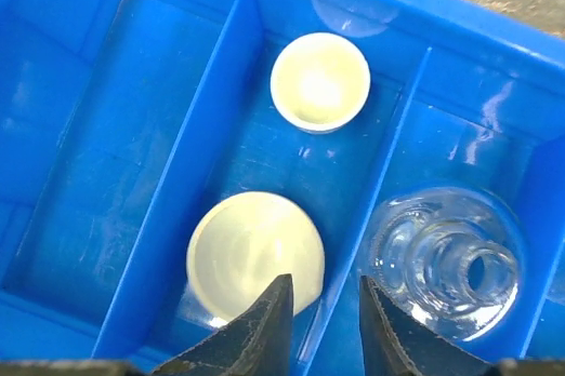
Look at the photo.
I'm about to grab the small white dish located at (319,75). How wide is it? About 4.5 centimetres.
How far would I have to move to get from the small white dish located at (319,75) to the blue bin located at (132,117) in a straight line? About 10.8 centimetres.
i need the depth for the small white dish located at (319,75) About 20.0 centimetres.
